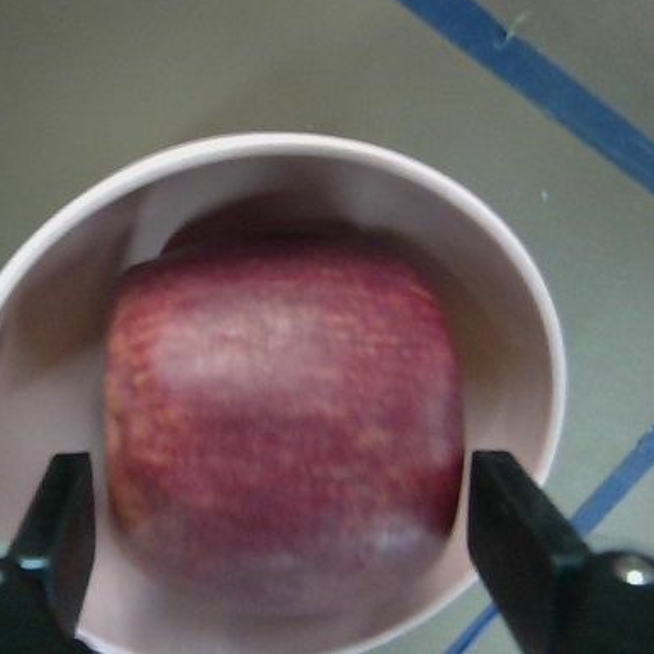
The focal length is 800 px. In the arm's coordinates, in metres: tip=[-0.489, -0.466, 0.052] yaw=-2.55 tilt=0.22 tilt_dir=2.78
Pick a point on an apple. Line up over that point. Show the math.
Apple: at (286, 428)
Where the gripper would land: (279, 490)
Error right in the image ≈ -0.002 m
Error up in the image ≈ 0.023 m
Image right, in the arm's axes = (cos(yaw), sin(yaw)) = (cos(-2.55), sin(-2.55)) = (-0.830, -0.558)
Image up, in the arm's axes = (-sin(yaw), cos(yaw)) = (0.558, -0.830)
Move = error right × image right + error up × image up = -0.002 × (-0.830, -0.558) + 0.023 × (0.558, -0.830) = (0.014, -0.018) m
Goal = tip + move = (-0.489, -0.466) + (0.014, -0.018) = (-0.475, -0.484) m
Length of the move = √(0.014² + (-0.018)²) = 0.023 m
Lined up before moving (within 0.02 m)? 0.023 ≥ 0.02, so no
